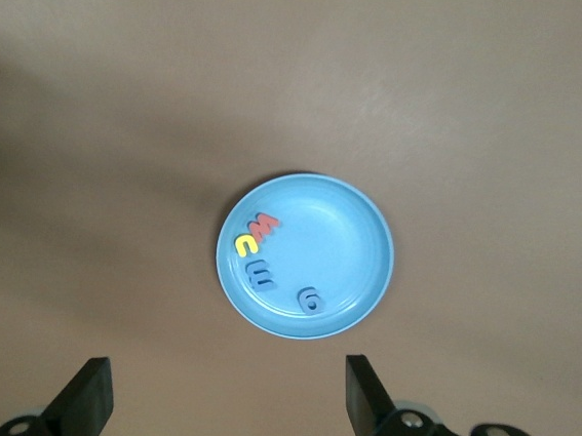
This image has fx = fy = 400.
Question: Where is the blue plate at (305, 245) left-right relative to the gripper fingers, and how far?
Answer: right 3 inches

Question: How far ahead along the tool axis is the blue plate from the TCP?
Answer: 12 inches

